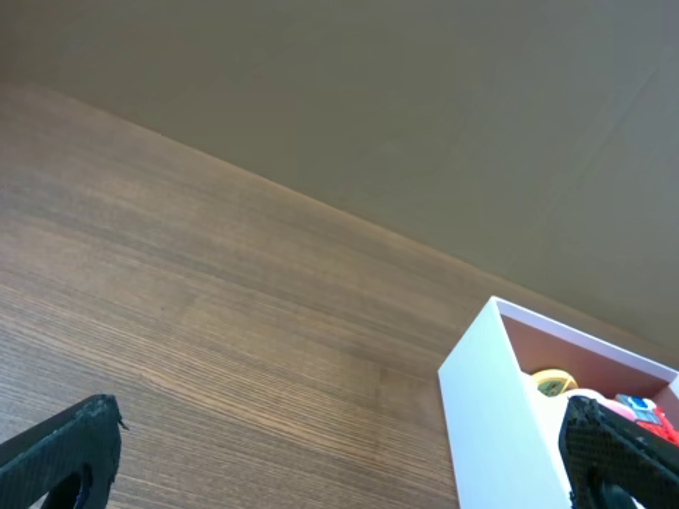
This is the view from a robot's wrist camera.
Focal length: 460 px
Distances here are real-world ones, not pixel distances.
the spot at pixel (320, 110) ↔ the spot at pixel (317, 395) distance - 36.2 cm
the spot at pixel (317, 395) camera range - 33.3 cm
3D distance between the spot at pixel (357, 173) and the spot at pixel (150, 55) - 28.7 cm
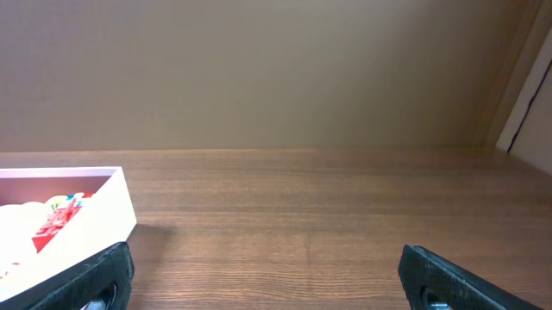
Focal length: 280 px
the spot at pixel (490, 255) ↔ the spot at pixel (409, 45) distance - 40.1 cm
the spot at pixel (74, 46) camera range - 53.1 cm
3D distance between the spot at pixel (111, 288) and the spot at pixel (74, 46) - 61.1 cm
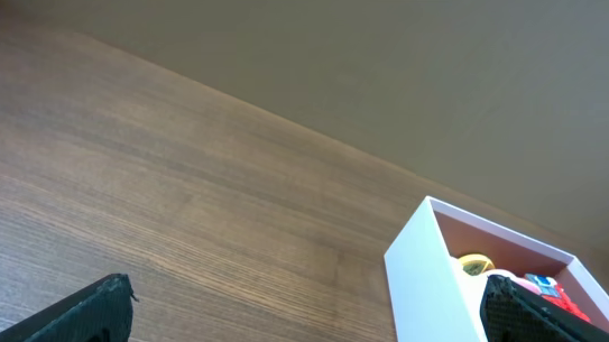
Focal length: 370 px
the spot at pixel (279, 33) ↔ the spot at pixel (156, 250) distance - 38.1 cm
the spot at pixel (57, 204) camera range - 29.7 cm
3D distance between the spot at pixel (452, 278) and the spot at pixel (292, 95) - 40.4 cm
